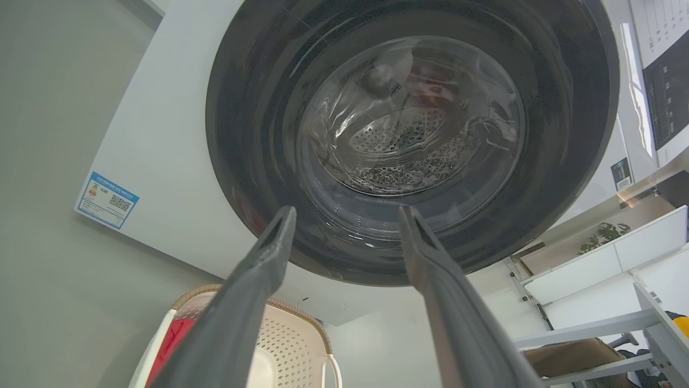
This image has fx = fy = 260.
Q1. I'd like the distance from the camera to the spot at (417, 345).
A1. It's roughly 1019 millimeters from the lens.

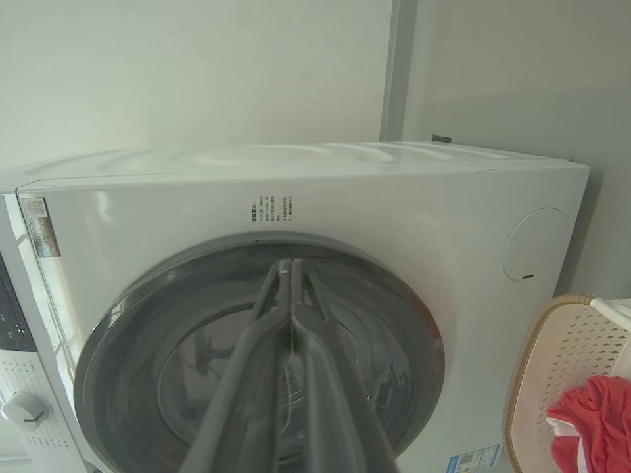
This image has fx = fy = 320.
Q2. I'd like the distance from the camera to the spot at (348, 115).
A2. It's roughly 919 millimeters from the lens.

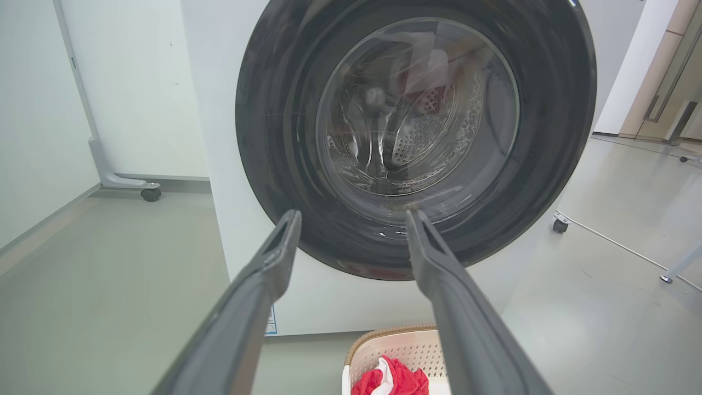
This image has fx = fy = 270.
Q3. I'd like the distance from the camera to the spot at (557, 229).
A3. It's roughly 1122 millimeters from the lens.

